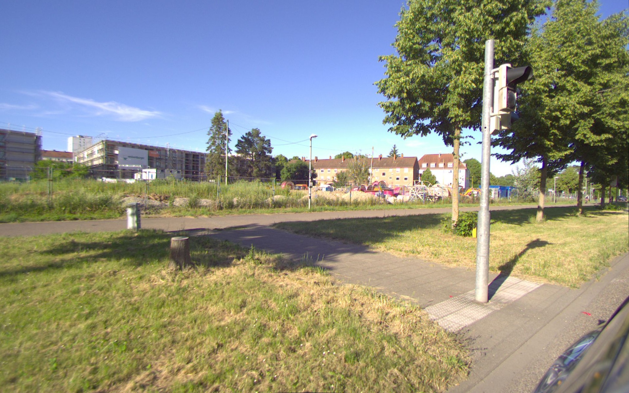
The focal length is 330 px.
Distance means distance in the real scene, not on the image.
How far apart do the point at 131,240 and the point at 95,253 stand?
1.44 m

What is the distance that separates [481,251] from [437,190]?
108 ft

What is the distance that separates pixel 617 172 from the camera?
105 feet

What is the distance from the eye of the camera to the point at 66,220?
11.8 metres

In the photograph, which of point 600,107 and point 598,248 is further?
point 600,107

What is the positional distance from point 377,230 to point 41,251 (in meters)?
9.26

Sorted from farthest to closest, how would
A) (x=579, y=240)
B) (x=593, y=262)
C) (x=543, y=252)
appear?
(x=579, y=240) → (x=543, y=252) → (x=593, y=262)

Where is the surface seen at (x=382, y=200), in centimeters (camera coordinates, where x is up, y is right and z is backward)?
(-62, 603, -2709)

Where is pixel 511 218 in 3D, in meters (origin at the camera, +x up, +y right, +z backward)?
(-1.47, 11.99, -19.39)

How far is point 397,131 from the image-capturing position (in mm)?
12735

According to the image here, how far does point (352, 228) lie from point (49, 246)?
838 cm

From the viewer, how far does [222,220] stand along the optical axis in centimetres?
1325

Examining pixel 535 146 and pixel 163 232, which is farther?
pixel 535 146

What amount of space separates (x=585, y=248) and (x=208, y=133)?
77779 millimetres

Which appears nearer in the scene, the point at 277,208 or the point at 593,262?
the point at 593,262

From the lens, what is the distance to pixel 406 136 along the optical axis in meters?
12.2

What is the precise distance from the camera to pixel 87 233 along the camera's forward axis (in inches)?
345

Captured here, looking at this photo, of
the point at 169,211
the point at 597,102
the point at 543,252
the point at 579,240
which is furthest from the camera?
the point at 597,102

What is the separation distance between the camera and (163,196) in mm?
19450

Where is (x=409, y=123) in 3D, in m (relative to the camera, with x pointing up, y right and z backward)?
(2.47, 3.65, -12.04)

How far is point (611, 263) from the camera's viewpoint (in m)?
6.78

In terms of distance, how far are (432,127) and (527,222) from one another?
952cm

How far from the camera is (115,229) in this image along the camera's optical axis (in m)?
10.2
